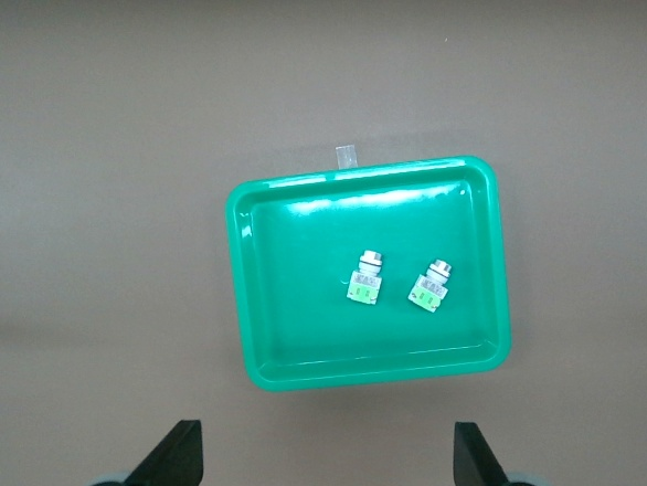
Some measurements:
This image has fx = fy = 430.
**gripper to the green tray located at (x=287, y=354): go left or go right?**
Going by the photo, left.

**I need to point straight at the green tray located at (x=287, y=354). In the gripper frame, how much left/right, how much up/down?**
Move the gripper 8.1 cm left and 8.2 cm down.

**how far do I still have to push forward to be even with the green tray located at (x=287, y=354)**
Estimated 39.0 cm.

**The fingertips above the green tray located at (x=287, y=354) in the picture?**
No.

